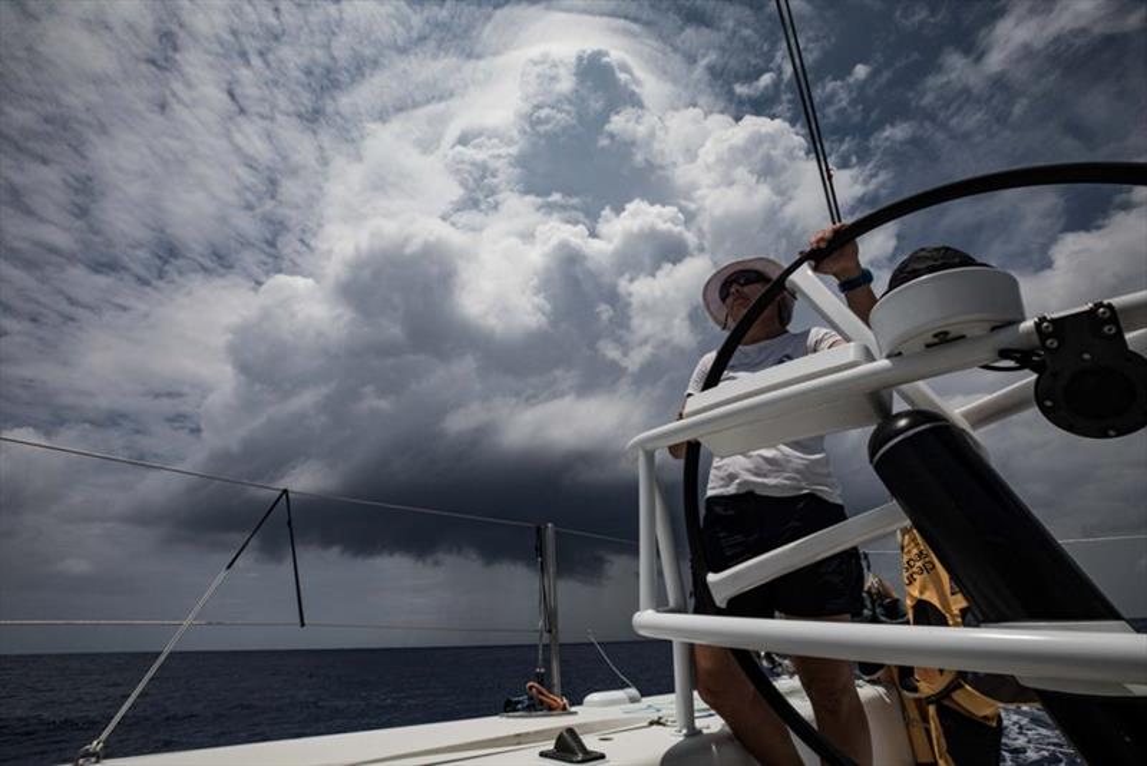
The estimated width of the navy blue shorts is 0.44 meters.
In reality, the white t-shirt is 0.51 meters wide.
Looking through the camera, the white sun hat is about 2.38 meters away.
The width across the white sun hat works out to 0.30 meters.
